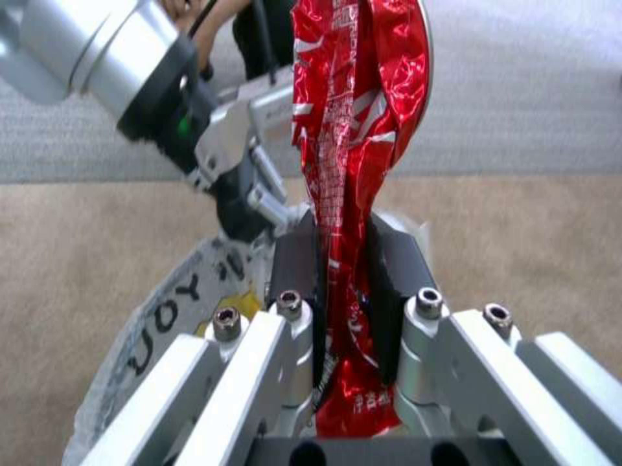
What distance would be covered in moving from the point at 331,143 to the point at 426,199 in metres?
0.74

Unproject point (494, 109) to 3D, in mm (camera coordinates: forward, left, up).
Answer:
(1100, -656, 331)

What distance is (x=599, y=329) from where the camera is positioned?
0.59 m

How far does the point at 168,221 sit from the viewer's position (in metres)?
0.71

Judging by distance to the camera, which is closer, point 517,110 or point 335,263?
point 335,263

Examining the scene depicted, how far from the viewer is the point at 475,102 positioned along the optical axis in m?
1.12

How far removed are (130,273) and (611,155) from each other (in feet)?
4.50

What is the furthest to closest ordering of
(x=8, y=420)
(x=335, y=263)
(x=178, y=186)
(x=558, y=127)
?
(x=558, y=127) → (x=178, y=186) → (x=8, y=420) → (x=335, y=263)

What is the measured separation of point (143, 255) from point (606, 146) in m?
1.38

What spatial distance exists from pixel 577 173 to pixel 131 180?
124.5cm

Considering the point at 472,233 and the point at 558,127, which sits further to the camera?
the point at 558,127

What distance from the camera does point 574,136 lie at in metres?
1.01

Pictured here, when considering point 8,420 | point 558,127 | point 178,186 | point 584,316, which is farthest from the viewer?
point 558,127

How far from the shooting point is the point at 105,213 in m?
0.72

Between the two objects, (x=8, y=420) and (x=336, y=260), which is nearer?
(x=336, y=260)

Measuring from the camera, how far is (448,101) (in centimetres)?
110.9

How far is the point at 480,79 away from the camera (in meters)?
1.24

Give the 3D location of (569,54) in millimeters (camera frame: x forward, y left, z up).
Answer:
(1449, -1228, 633)

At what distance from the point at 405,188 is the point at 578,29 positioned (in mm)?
1657

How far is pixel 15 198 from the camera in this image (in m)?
0.73

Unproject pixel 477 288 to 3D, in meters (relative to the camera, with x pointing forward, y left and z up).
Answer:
(0.639, -0.345, -0.088)

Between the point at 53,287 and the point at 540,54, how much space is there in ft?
6.31

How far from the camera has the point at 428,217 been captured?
0.75 meters
